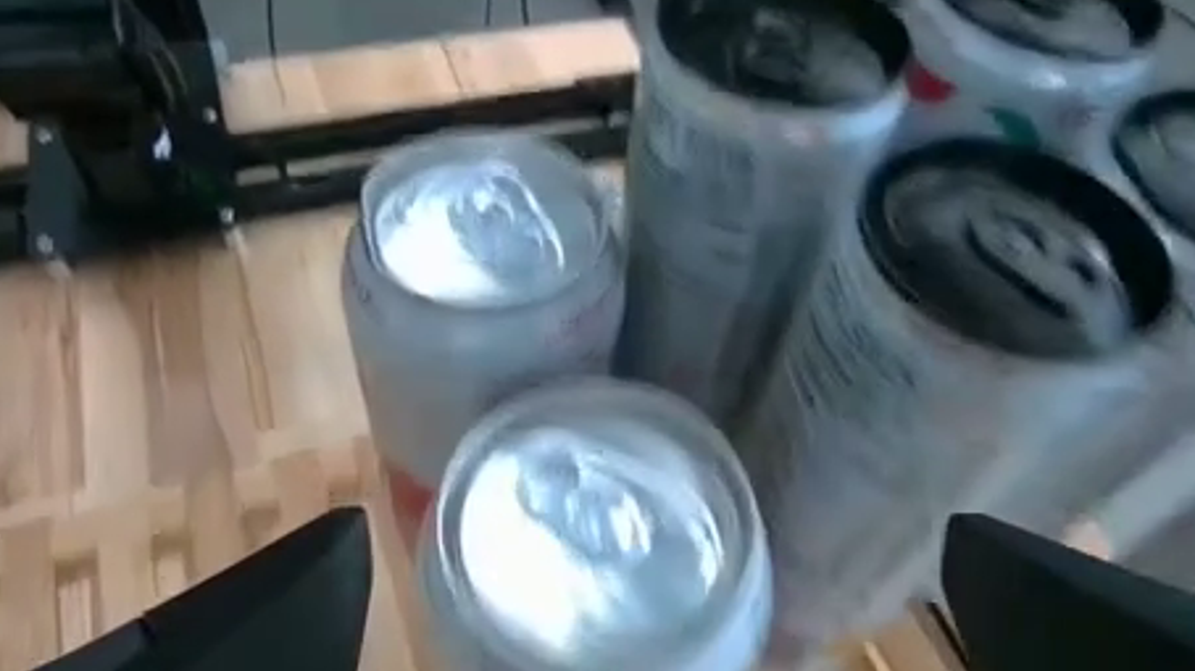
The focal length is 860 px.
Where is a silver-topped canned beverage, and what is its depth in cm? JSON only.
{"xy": [485, 256], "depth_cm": 17.7}
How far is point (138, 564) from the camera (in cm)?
25.8
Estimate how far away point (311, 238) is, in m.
0.57
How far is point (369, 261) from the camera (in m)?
0.18
